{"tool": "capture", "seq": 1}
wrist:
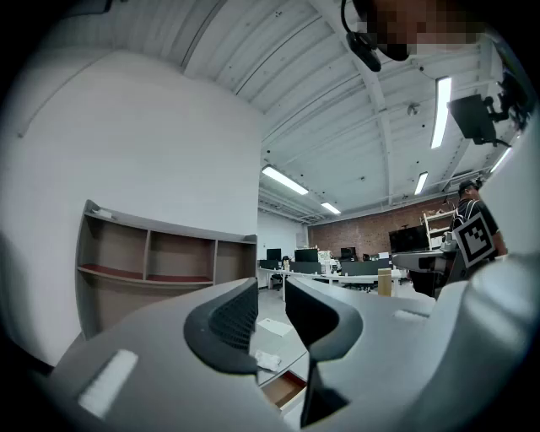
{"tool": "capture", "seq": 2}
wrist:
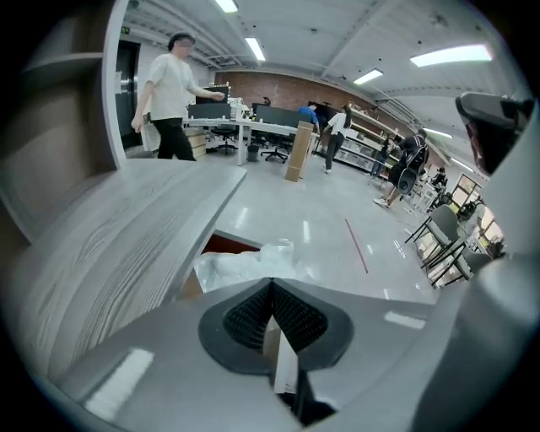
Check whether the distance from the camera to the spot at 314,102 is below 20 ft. Yes.
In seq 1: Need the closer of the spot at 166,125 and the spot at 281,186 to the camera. Checking the spot at 166,125 against the spot at 281,186, the one with less depth is the spot at 166,125.
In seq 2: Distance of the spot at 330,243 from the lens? The camera sees the spot at 330,243 at a depth of 3.6 ft.
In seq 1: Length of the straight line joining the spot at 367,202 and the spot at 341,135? Going straight from the spot at 367,202 to the spot at 341,135 covers 11.2 ft.
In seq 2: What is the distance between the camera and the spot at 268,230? The camera is separated from the spot at 268,230 by 3.7 ft.
